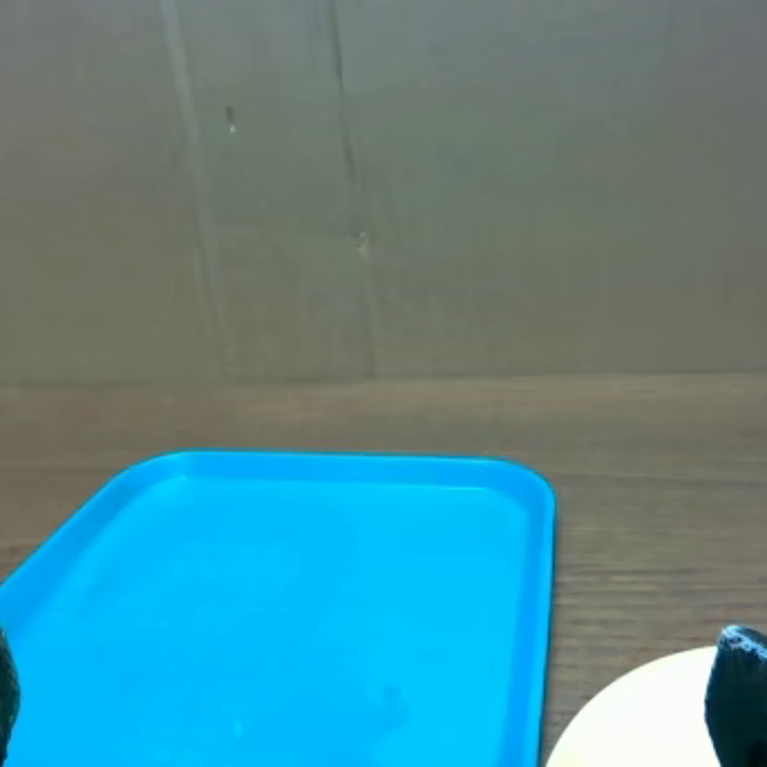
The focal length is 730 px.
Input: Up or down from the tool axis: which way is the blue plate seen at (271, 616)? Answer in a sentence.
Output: It's down in the gripper's frame.
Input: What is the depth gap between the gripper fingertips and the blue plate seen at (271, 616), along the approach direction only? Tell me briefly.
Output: Close to 22.2 cm.
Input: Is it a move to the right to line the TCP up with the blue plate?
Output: No.
